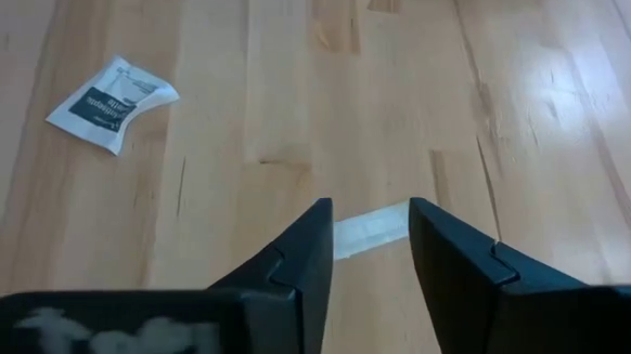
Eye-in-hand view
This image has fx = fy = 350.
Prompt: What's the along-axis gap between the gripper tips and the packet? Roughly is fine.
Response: 12cm.

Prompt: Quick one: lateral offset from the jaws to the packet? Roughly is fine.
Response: Left 15cm.

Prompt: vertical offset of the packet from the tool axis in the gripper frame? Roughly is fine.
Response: Up 2cm.

